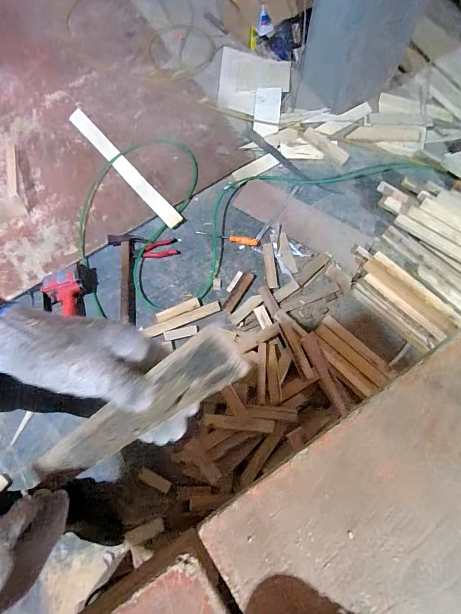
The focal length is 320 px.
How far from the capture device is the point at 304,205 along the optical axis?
1.211 m

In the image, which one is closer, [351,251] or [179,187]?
[351,251]

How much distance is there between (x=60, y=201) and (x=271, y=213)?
0.824 m

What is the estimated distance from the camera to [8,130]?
1.366 meters

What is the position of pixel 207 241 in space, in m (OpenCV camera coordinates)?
(-0.086, -0.247, 1.206)

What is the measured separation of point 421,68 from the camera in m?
1.296

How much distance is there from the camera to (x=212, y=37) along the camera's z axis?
1410mm

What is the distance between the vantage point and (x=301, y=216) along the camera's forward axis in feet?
3.934

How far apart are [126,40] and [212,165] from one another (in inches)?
32.40

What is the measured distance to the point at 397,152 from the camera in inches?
49.34

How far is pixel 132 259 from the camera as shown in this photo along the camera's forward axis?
1195mm

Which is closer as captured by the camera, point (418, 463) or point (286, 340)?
point (418, 463)

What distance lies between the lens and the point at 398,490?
0.259m

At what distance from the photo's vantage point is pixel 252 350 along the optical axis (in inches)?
41.52

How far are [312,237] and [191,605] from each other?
1.096m

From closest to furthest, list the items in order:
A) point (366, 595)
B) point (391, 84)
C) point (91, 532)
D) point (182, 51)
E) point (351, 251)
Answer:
point (366, 595), point (91, 532), point (351, 251), point (391, 84), point (182, 51)

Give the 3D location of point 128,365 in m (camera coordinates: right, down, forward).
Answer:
(-0.084, 0.048, 0.265)

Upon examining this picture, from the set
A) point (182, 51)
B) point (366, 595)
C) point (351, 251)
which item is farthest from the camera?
point (182, 51)

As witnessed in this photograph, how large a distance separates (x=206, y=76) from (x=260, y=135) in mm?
375

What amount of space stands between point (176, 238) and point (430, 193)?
86.8 cm

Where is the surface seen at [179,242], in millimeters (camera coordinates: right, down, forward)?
(-192, -243, 1208)

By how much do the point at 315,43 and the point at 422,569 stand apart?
1549 mm

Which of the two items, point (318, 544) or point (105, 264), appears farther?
point (105, 264)
